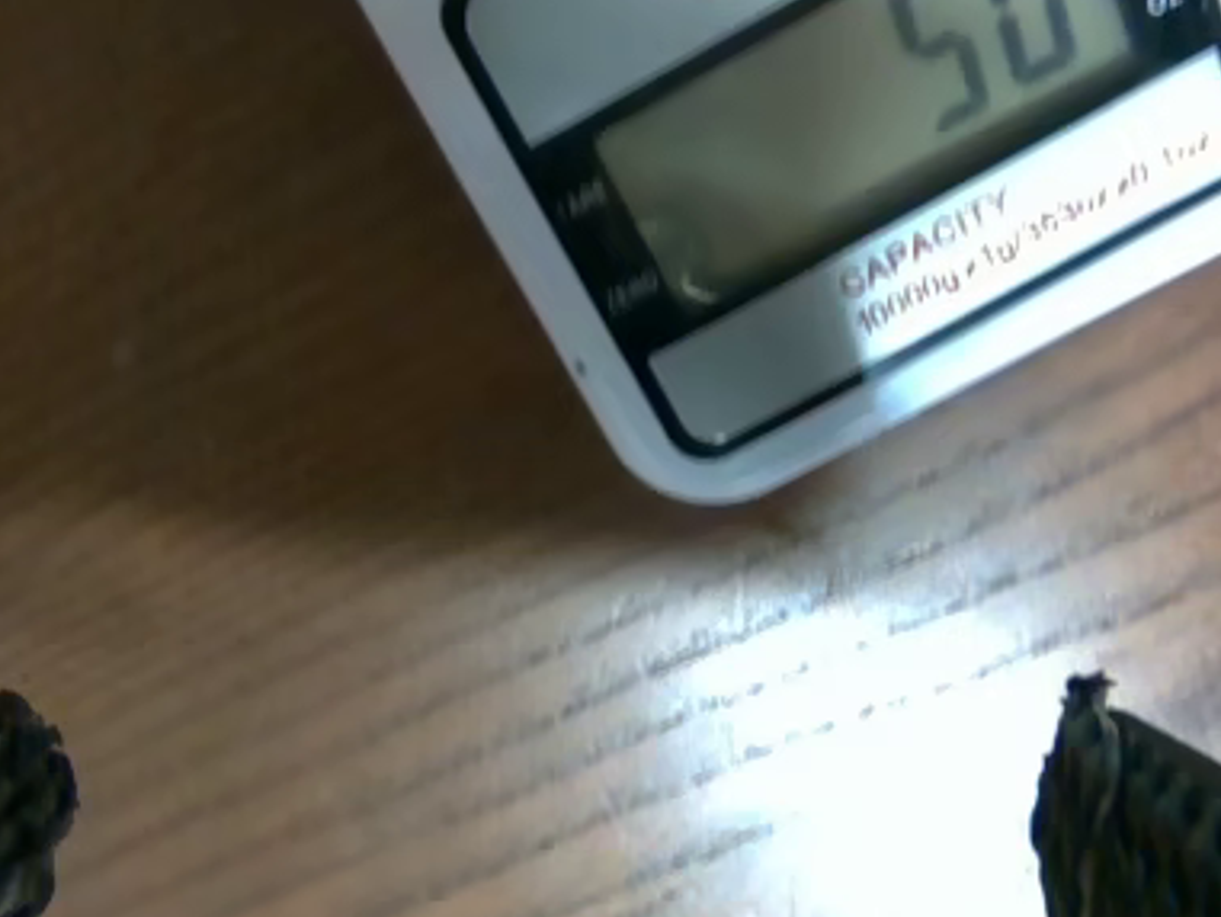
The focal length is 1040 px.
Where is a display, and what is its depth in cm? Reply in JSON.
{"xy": [886, 94], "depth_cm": 10.2}
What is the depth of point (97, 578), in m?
0.133
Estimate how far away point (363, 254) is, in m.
0.125
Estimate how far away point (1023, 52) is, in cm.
10.2
